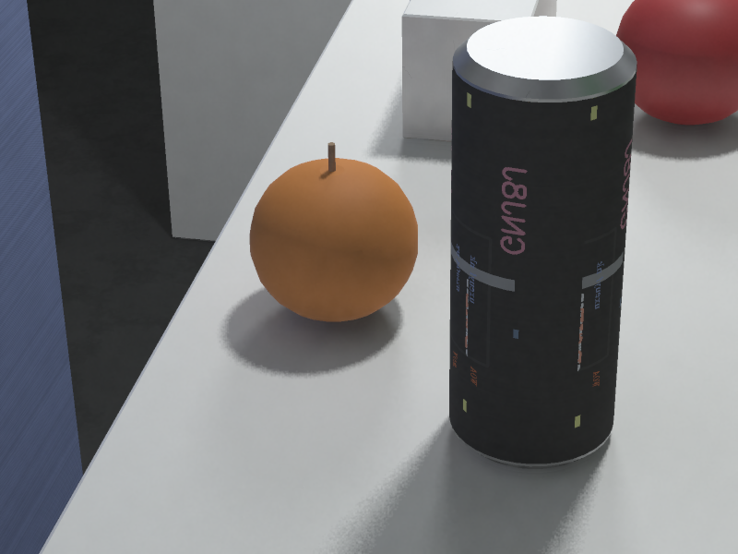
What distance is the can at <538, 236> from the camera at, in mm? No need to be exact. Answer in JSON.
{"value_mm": 529}
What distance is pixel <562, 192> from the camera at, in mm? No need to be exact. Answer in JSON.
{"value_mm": 521}
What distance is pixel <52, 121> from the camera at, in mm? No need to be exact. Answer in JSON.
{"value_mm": 2490}
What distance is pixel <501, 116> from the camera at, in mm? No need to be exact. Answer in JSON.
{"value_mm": 513}
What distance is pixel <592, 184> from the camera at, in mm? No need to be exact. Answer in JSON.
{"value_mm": 523}
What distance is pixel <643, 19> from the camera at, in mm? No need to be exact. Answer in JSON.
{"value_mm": 756}
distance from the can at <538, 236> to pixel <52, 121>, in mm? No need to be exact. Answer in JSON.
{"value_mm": 2029}
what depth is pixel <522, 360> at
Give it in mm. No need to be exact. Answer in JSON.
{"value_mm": 551}
